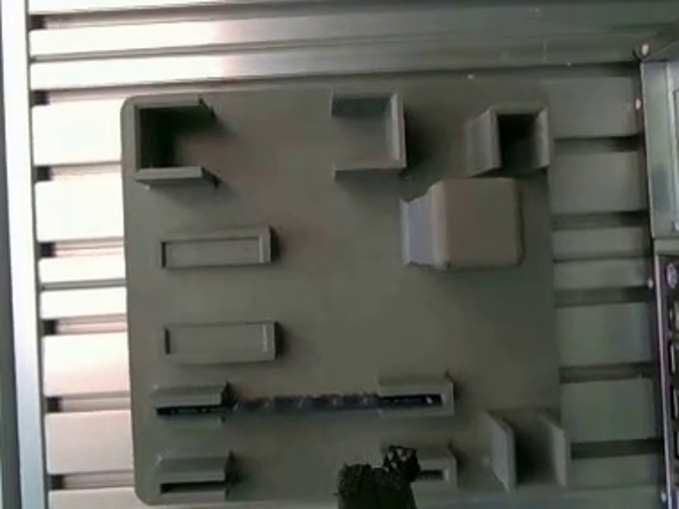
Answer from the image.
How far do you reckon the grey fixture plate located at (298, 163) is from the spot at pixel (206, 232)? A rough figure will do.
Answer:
57mm
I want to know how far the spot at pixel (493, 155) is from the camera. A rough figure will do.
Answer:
324mm
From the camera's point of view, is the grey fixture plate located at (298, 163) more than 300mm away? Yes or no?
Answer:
yes
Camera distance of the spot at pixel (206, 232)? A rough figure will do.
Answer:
349mm
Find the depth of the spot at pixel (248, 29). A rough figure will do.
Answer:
364mm
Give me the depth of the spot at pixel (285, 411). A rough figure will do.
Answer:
361mm
